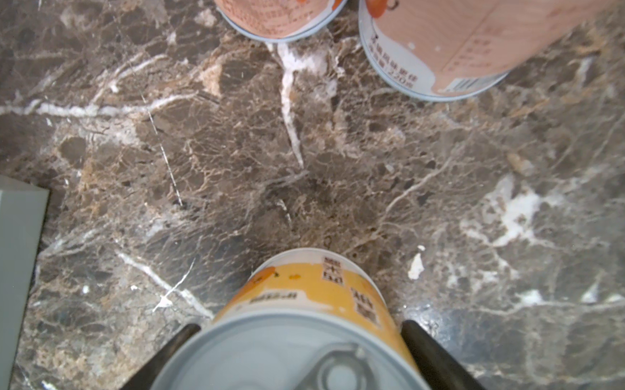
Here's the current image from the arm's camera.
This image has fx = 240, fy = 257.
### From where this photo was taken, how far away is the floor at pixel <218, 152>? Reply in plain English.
About 118 mm.

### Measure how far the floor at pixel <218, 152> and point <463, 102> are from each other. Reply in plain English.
Approximately 116 mm.

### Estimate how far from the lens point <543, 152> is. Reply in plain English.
Close to 108 mm.

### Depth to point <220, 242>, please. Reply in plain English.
Roughly 118 mm from the viewpoint.

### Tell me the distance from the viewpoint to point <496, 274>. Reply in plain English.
Depth: 109 mm.

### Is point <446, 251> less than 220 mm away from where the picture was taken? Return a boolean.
true

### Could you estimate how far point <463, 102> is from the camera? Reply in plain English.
110 mm or so.

